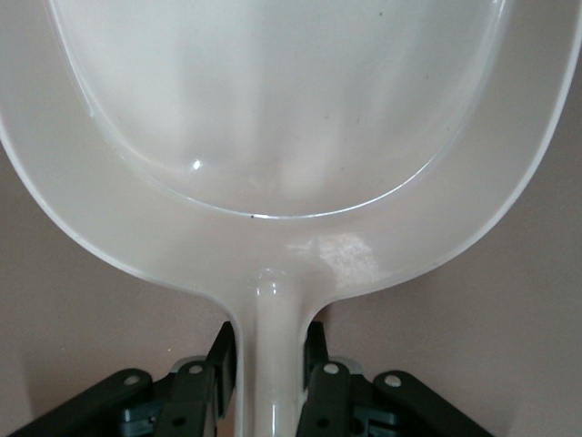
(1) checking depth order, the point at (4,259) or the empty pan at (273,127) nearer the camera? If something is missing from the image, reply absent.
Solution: the empty pan at (273,127)
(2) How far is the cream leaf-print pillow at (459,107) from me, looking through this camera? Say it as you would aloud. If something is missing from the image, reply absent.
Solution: absent
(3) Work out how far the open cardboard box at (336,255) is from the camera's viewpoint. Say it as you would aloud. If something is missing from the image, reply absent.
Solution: absent
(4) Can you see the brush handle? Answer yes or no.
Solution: no
